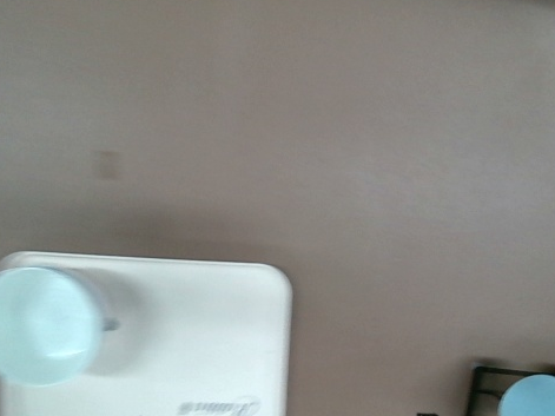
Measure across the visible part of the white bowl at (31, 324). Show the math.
Real size ≈ 11.7 cm
Opposite edges: (34, 268), (34, 385)
Apparent size = 385 - 268 = 117 px
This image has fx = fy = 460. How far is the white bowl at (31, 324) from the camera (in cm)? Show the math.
Distance from the camera = focal length * real size / apparent size = 460 * 11.7 / 117 = 46.0 cm
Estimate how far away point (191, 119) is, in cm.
47.7
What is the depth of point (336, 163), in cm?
49.2
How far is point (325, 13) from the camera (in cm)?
47.1
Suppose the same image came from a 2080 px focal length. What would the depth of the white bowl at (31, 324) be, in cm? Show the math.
Distance from the camera = focal length * real size / apparent size = 2080 * 11.7 / 117 = 208.0 cm
